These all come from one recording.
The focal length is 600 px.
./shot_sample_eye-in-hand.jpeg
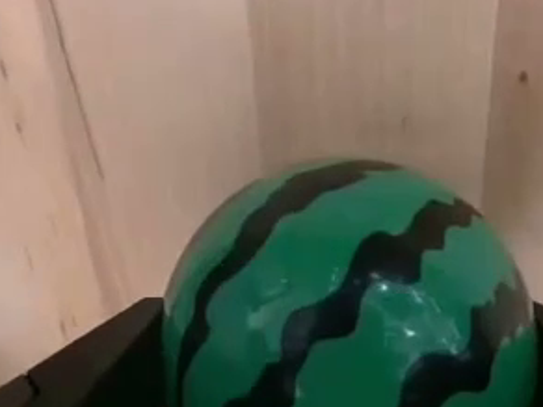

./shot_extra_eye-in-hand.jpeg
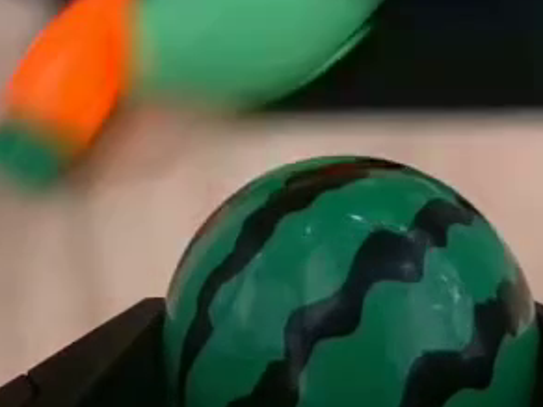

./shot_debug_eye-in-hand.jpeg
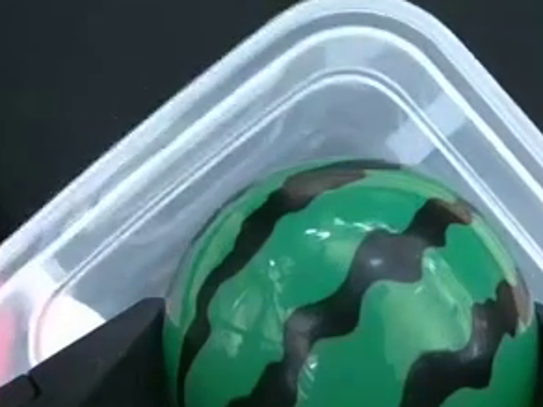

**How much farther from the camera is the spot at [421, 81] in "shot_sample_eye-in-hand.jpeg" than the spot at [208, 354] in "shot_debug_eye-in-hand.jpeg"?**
27 millimeters

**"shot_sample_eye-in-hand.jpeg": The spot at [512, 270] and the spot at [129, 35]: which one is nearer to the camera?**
the spot at [512, 270]

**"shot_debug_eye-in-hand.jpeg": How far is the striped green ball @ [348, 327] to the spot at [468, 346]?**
16 millimeters

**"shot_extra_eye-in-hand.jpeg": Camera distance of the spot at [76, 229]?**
250 millimeters

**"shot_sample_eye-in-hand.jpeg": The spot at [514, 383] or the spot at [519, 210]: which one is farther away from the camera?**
the spot at [519, 210]

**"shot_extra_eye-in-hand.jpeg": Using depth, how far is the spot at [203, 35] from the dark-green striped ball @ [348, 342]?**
148 millimeters

